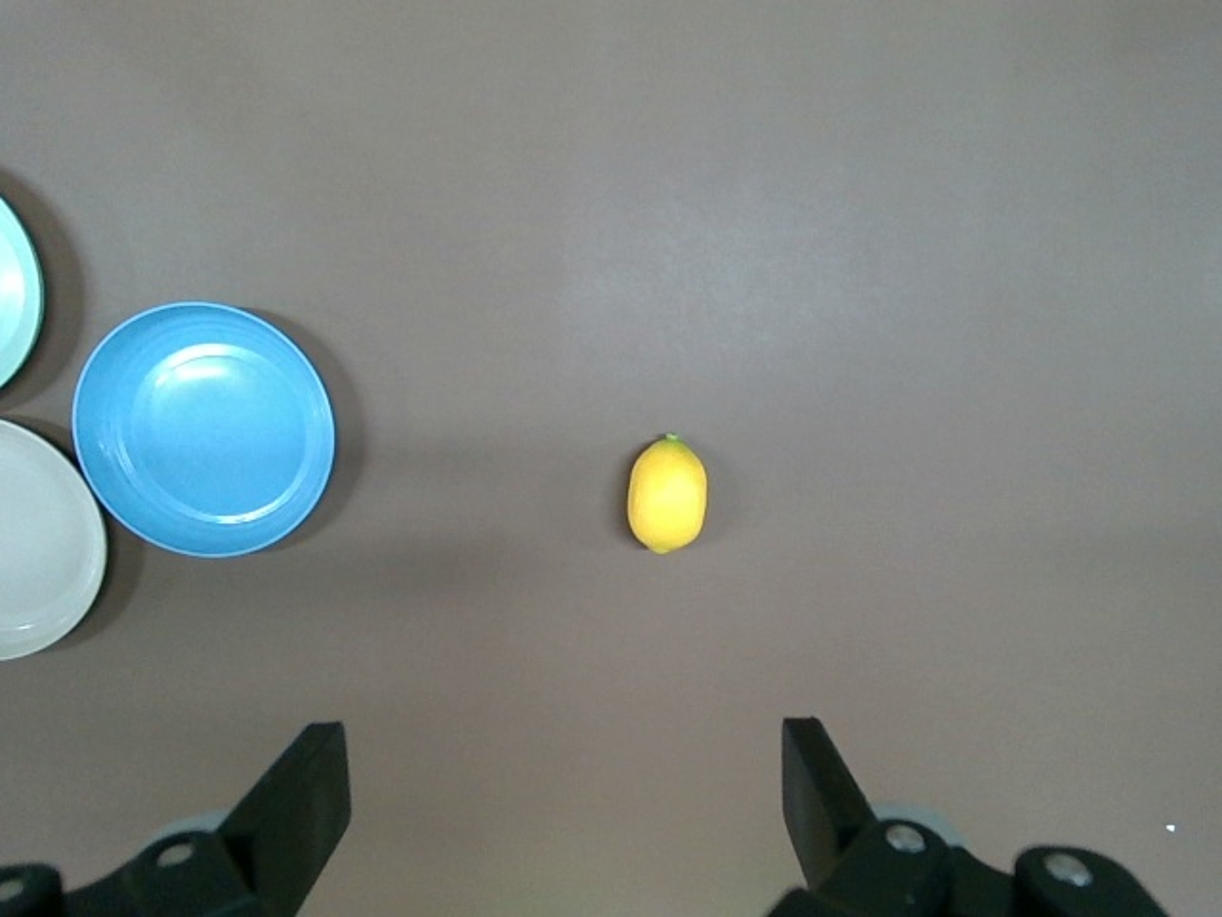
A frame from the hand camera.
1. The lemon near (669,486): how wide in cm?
5.9
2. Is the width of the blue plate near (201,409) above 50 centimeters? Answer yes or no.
No
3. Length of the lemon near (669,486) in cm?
9.1
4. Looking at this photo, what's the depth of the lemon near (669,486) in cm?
56.0
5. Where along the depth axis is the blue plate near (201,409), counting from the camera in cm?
57.8
